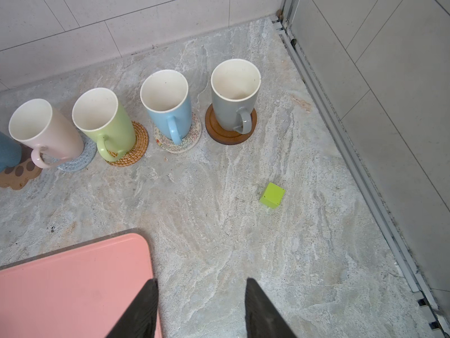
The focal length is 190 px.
the pink mug @ (54, 131) separation from fingertips (m): 0.377
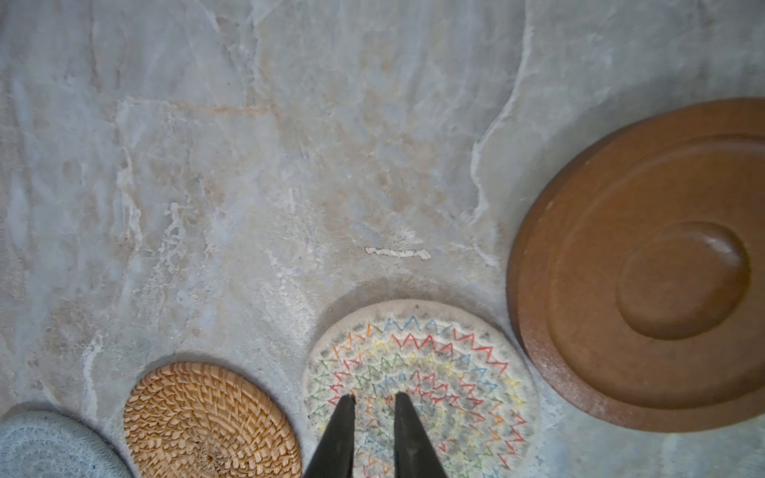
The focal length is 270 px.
the zigzag-patterned round coaster @ (422, 380) separation from fingertips (m): 0.032
